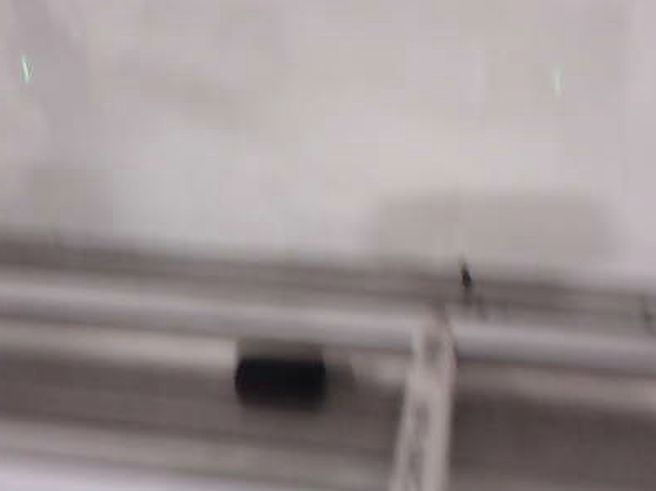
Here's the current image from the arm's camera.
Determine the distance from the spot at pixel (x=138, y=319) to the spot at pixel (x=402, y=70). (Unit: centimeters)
about 15.1 centimeters
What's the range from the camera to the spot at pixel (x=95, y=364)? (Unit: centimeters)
about 30.0 centimeters
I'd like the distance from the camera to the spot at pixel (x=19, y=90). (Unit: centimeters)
about 27.0 centimeters
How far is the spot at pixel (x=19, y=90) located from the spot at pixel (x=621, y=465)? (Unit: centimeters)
about 24.0 centimeters
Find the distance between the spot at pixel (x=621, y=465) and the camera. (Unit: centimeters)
about 24.2 centimeters
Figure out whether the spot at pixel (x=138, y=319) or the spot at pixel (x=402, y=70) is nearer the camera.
the spot at pixel (x=402, y=70)
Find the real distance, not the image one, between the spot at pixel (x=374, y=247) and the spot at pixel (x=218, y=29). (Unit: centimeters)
about 9.2 centimeters
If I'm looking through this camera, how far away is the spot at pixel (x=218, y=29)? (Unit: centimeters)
about 24.2 centimeters
